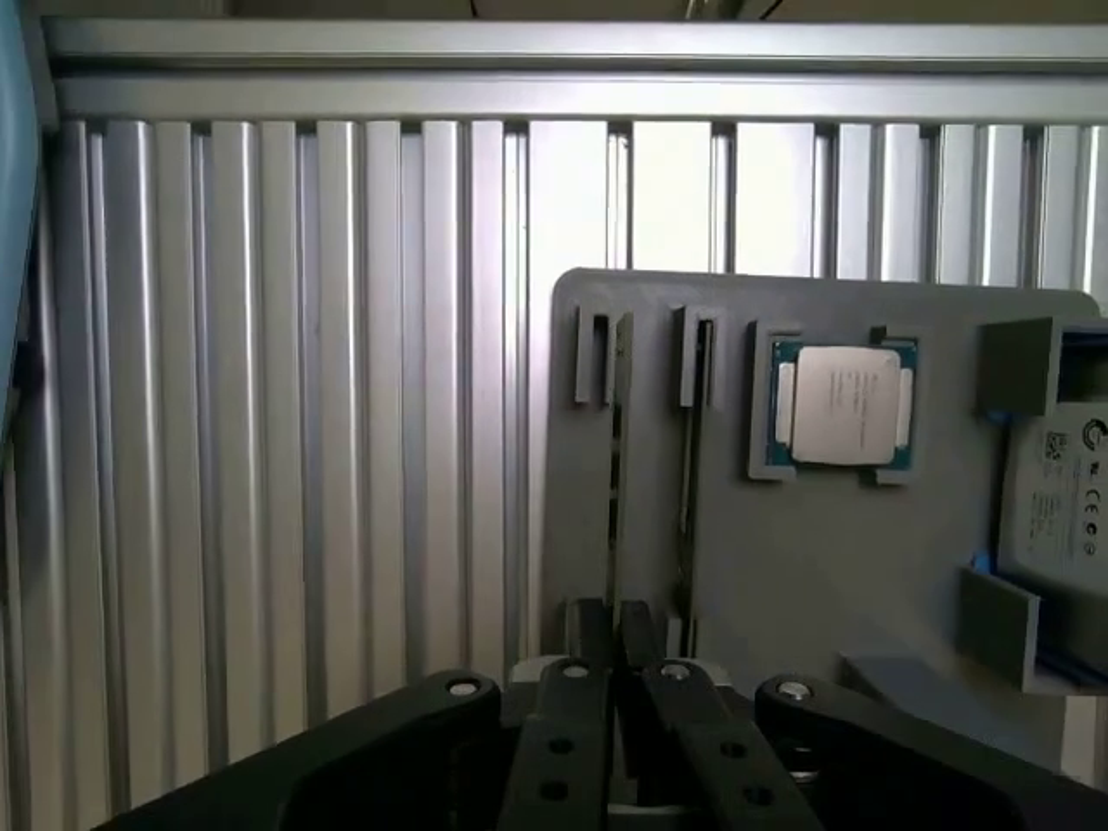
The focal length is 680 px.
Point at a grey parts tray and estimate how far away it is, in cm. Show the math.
Position in the image: (814, 566)
Edges: (547, 473), (994, 491)
Size in the image = sqrt((994 - 547)^2 + (491 - 473)^2) = 447 px
True size: about 16.9 cm
Depth = focal length * true size / size in the image = 680 * 16.9 / 447 = 25.7 cm
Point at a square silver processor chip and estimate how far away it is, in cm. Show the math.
Position in the image: (843, 397)
Edges: (839, 347), (839, 464)
Size in the image = 464 - 347 = 117 px
True size: about 4.2 cm
Depth = focal length * true size / size in the image = 680 * 4.2 / 117 = 24.4 cm
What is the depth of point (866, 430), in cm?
24.0
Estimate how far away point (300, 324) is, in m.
0.27
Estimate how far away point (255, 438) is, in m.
0.27
